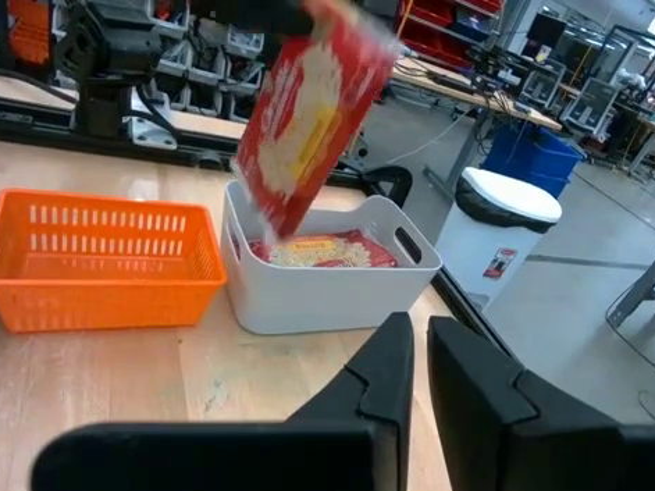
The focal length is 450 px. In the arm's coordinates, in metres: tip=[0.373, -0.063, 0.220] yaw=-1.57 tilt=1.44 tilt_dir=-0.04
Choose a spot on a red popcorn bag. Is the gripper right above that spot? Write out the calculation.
Red popcorn bag: at (326, 78)
Going straight down, the gripper lands: below the picture
Gap right in the picture: about -0.050 m
Gap up in the picture: about 0.231 m
Picture right, in the arm's axes = (cos(yaw), sin(yaw)) = (cos(-1.57), sin(-1.57)) = (0.001, -1.000)
Picture up, in the arm's axes = (-sin(yaw), cos(yaw)) = (1.000, 0.001)
Move = gap right * picture right + gap up * picture up = -0.050 * (0.001, -1.000) + 0.231 * (1.000, 0.001) = (0.231, 0.050) m
Goal = tip + move = (0.373, -0.063) + (0.231, 0.050) = (0.604, -0.013) m
Distance to move = sqrt(0.231^2 + 0.050^2) = 0.236 m
Lined up (within 0.02 m)? 0.236 >= 0.02, so no
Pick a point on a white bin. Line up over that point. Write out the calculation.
White bin: at (289, 299)
Going straight down, the gripper lands: below the picture
Gap right in the picture: about -0.032 m
Gap up in the picture: about 0.218 m
Picture right, in the arm's axes = (cos(yaw), sin(yaw)) = (cos(-1.57), sin(-1.57)) = (0.001, -1.000)
Picture up, in the arm's axes = (-sin(yaw), cos(yaw)) = (1.000, 0.001)
Move = gap right * picture right + gap up * picture up = -0.032 * (0.001, -1.000) + 0.218 * (1.000, 0.001) = (0.218, 0.032) m
Goal = tip + move = (0.373, -0.063) + (0.218, 0.032) = (0.591, -0.031) m
Distance to move = sqrt(0.218^2 + 0.032^2) = 0.220 m
Lined up before moving (within 0.02 m)? 0.220 >= 0.02, so no
